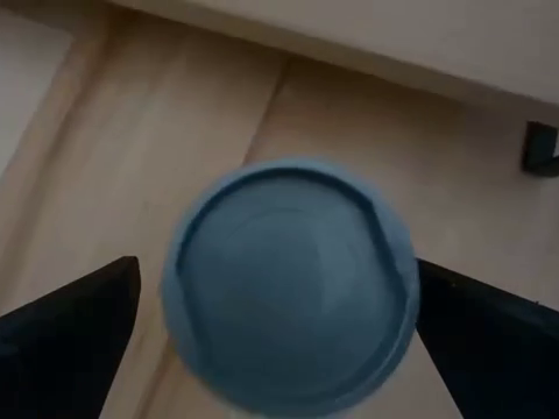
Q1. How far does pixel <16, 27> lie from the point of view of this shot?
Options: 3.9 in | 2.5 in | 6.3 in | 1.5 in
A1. 6.3 in

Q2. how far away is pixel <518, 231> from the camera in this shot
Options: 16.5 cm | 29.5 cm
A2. 16.5 cm

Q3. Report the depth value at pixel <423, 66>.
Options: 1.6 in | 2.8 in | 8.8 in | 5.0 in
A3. 5.0 in

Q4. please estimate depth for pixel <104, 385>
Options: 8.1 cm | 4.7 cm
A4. 8.1 cm

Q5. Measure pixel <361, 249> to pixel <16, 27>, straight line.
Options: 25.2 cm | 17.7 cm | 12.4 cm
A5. 17.7 cm

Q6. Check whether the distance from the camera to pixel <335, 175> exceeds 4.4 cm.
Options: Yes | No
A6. Yes

